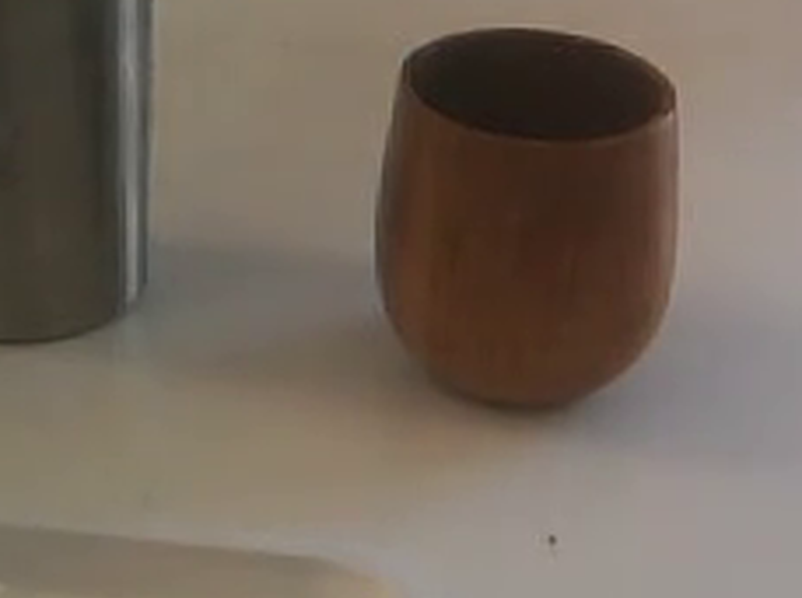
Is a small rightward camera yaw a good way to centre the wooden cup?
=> yes
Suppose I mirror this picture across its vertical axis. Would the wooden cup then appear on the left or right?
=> left
